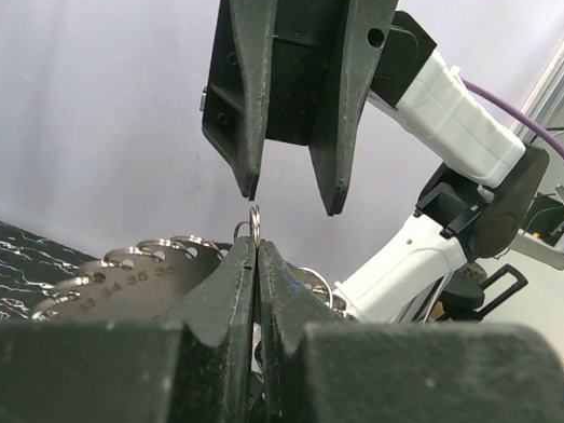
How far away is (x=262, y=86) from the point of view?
6.48 inches

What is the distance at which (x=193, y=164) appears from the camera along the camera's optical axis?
0.679 metres

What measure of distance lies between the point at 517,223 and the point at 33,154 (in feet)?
2.261

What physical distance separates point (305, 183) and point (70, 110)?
0.393m

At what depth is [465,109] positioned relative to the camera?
373 millimetres

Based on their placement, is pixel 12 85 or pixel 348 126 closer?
pixel 348 126

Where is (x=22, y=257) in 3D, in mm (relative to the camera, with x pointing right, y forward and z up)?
(-387, 608, -68)

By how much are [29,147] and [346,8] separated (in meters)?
0.642

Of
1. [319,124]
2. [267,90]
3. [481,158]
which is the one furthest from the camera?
[481,158]

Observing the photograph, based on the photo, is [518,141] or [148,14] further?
[148,14]

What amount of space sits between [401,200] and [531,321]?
2284 millimetres

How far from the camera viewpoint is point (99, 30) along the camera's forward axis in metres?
0.598

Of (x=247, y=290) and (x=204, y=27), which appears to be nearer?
(x=247, y=290)

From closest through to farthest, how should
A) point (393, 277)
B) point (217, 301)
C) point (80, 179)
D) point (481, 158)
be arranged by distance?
1. point (217, 301)
2. point (481, 158)
3. point (393, 277)
4. point (80, 179)

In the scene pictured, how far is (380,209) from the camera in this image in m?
0.736

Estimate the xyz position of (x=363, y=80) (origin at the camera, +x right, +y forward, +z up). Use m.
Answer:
(0.034, 0.176, 0.055)

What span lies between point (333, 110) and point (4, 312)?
0.516 meters

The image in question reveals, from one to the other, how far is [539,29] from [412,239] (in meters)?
0.453

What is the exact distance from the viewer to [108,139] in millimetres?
656

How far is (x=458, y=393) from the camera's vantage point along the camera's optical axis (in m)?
0.031

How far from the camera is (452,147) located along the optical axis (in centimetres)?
38.9

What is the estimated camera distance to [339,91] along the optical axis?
0.571 ft

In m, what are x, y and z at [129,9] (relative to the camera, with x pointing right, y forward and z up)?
(-0.220, 0.590, 0.293)
